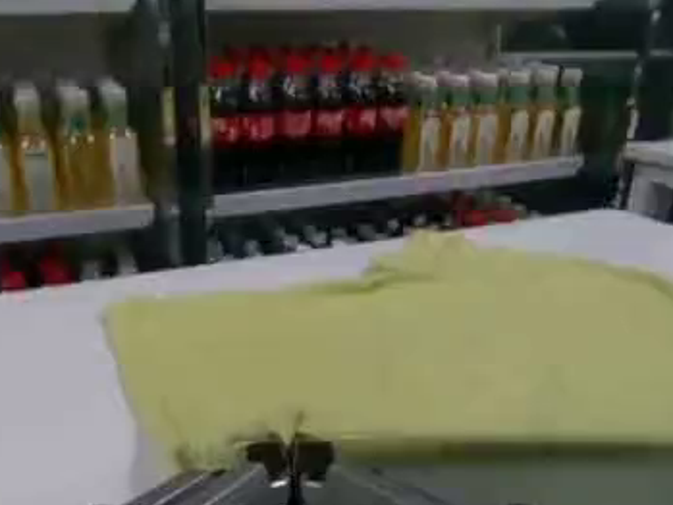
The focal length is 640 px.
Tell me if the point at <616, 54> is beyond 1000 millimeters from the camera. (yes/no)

yes

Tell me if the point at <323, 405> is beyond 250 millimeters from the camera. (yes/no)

yes

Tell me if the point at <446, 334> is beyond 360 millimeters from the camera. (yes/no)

yes

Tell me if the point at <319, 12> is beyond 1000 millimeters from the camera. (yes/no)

yes

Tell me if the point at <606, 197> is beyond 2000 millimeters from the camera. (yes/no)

no

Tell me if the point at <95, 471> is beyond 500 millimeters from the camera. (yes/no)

no

